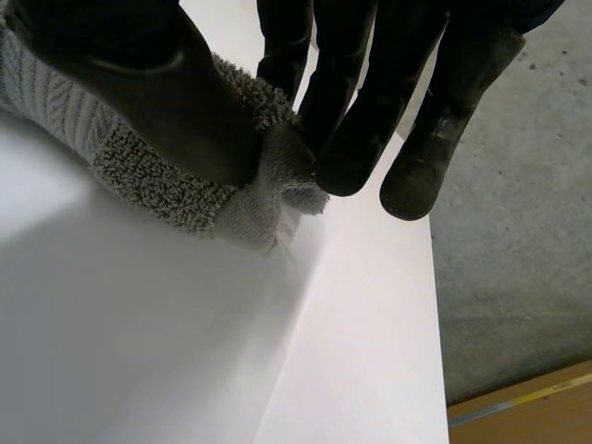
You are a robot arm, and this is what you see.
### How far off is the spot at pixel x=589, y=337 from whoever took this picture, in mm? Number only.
748

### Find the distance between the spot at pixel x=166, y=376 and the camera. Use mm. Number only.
130

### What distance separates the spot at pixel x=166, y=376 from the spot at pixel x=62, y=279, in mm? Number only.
49

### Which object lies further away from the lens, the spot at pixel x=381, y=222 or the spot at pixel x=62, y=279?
spot at pixel x=381, y=222

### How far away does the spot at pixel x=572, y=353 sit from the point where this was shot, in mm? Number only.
779

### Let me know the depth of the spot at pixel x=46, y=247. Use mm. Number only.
122

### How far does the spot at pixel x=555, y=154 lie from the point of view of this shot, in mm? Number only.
600

